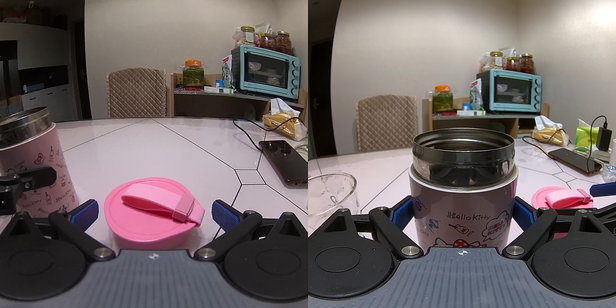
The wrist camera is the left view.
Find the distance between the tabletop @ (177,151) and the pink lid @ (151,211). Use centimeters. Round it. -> 20 cm
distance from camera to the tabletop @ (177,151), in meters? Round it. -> 0.35 m
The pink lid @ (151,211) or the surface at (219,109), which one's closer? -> the pink lid @ (151,211)
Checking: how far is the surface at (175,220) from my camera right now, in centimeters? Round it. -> 14 cm
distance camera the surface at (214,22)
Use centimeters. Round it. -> 98 cm
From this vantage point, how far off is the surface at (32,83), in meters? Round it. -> 2.03 m
